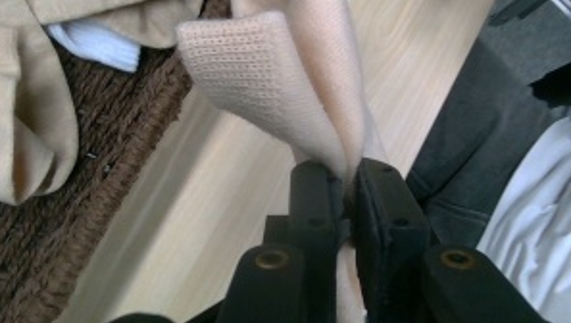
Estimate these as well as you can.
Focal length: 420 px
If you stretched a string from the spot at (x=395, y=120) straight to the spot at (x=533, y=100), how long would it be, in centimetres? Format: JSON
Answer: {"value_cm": 23.3}
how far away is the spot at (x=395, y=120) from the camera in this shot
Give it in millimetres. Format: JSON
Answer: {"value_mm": 316}
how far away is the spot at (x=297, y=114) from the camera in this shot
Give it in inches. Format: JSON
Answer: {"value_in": 3.6}
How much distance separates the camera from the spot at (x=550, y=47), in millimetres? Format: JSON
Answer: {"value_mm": 1211}
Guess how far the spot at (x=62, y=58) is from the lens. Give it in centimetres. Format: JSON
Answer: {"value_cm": 23.9}
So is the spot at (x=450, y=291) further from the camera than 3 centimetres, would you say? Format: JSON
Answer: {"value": true}
